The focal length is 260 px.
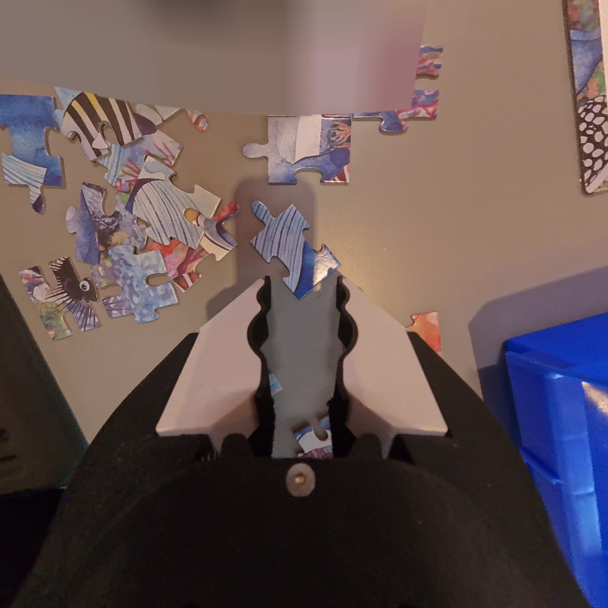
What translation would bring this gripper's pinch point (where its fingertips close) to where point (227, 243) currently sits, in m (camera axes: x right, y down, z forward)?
(-0.048, -0.022, 0.004)

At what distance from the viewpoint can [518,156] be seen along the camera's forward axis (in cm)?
14.5

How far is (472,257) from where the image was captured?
0.16 meters

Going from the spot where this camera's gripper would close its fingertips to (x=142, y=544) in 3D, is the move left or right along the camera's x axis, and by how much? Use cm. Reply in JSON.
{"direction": "left", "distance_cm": 2.7}

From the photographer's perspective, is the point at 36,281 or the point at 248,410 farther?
the point at 36,281

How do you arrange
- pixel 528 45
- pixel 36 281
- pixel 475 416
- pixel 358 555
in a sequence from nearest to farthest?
pixel 358 555 < pixel 475 416 < pixel 528 45 < pixel 36 281

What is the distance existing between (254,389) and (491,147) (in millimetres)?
180

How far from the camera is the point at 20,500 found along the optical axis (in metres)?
0.17

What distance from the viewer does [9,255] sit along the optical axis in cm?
15.9

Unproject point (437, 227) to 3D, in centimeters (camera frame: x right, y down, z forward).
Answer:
(8.0, -4.6, 15.3)

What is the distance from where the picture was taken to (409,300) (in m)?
0.16

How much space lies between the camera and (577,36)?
0.13 metres

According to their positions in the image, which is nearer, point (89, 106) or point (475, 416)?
point (475, 416)

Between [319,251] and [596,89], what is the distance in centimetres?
17.2

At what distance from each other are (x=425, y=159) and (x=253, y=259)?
0.380ft

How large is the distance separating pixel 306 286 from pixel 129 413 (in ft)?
0.37

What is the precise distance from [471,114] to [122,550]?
215 millimetres

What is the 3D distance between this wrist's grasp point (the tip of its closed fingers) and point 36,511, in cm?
24.2

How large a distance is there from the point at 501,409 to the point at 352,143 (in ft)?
0.65

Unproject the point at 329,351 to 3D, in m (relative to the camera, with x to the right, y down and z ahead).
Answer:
(0.017, 0.031, 0.168)

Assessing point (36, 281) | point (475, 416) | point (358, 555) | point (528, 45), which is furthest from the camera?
point (36, 281)

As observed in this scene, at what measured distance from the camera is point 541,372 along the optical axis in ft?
0.39

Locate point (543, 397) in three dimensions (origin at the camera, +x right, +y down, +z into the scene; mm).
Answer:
(113, 44, 121)

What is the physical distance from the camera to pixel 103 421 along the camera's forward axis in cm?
17.8

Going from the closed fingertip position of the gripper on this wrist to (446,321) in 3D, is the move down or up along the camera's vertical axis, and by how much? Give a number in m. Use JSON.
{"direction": "down", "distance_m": 0.026}

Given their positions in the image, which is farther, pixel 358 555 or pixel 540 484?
pixel 540 484

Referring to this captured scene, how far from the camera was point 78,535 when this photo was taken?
0.04 m
